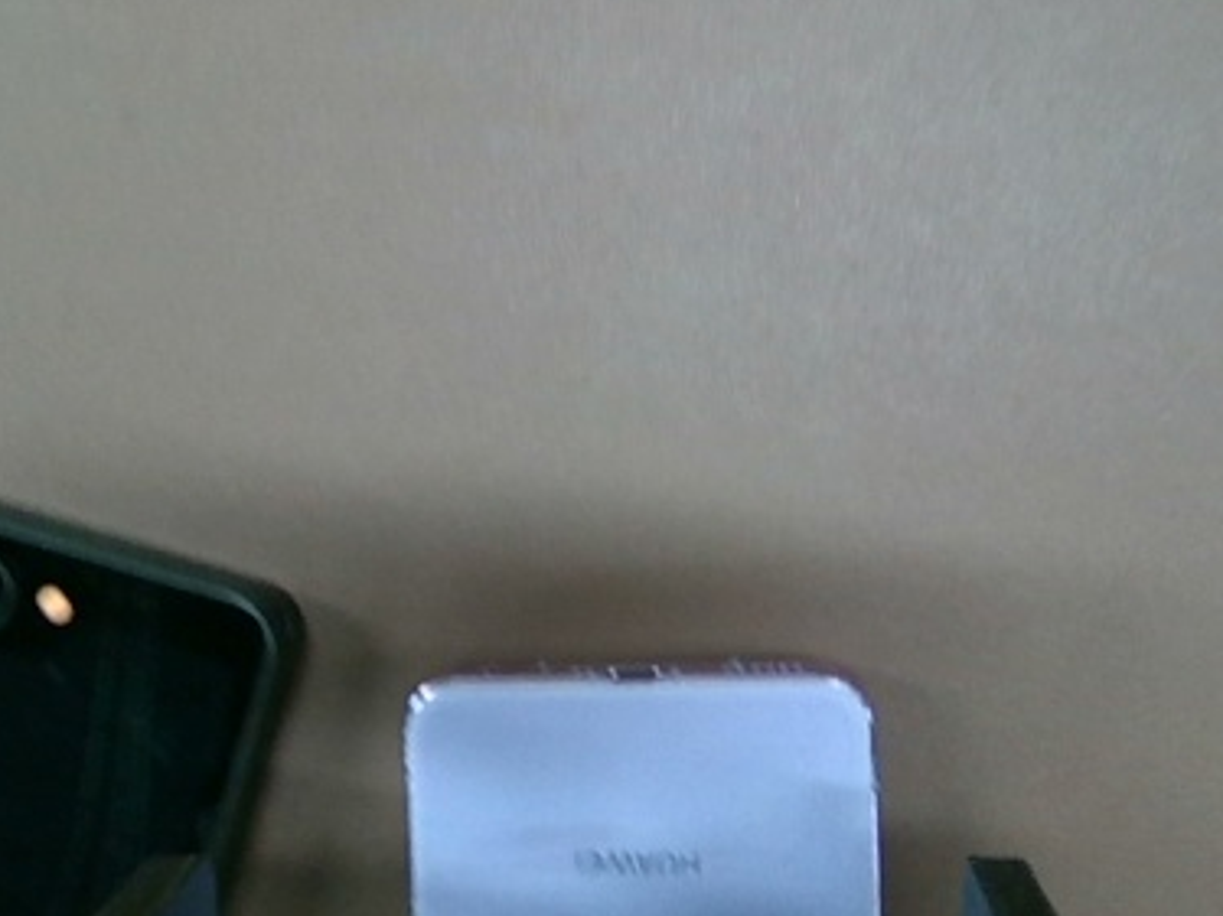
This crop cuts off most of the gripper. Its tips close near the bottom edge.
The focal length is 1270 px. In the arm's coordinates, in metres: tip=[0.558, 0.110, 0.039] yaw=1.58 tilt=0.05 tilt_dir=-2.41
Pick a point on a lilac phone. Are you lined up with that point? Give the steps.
Lilac phone: pixel (644, 914)
Going straight down, the gripper lands at: (608, 808)
Offset right in the picture ≈ 0.006 m
Offset up in the picture ≈ -0.016 m
Picture right, in the arm's axes = (cos(yaw), sin(yaw)) = (cos(1.58), sin(1.58)) = (-0.009, 1.000)
Picture up, in the arm's axes = (-sin(yaw), cos(yaw)) = (-1.000, -0.009)
Move = offset right · picture right + offset up · picture up = 0.006 · (-0.009, 1.000) + (-0.016) · (-1.000, -0.009) = (0.016, 0.006) m
New position = tip + move = (0.558, 0.110) + (0.016, 0.006) = (0.574, 0.116) m
Distance to move = √(0.016² + 0.006²) = 0.017 m
Lined up (within 0.02 m)? 0.017 < 0.02, so yes
